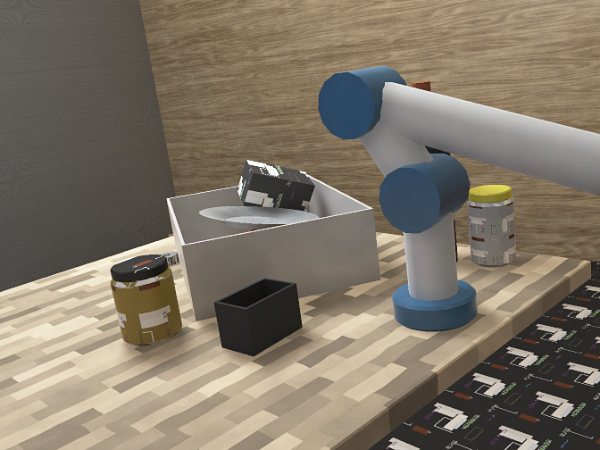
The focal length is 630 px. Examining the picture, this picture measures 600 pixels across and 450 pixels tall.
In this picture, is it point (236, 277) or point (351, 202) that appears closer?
point (236, 277)

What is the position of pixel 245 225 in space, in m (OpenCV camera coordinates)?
(-0.090, 0.001, 1.046)

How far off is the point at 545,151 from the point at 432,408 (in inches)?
62.60

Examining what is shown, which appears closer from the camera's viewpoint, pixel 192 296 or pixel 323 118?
pixel 323 118

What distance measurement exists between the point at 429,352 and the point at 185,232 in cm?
70.4

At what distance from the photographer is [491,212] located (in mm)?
979

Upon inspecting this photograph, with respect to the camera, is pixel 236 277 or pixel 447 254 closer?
pixel 447 254

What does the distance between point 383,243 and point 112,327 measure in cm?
51.9

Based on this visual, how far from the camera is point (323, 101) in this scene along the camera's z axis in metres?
0.82

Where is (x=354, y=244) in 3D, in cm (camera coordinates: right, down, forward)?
(8.5, 3.0, 99.7)

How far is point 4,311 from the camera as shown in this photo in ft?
3.70

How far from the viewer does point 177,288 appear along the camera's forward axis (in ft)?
3.67

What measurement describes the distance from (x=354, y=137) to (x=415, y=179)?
0.10m

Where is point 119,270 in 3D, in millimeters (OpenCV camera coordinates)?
(-248, 63, 878)

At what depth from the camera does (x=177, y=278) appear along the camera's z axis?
117.7 centimetres

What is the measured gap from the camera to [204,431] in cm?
66.1

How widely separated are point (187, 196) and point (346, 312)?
531 millimetres

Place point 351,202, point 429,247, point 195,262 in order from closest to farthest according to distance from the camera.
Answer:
point 429,247 → point 195,262 → point 351,202

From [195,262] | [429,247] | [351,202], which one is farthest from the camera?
[351,202]

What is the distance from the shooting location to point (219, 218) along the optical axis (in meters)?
1.11

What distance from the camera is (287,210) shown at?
1.20m

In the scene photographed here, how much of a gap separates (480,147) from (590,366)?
1.81 meters

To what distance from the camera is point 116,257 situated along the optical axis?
1373 mm
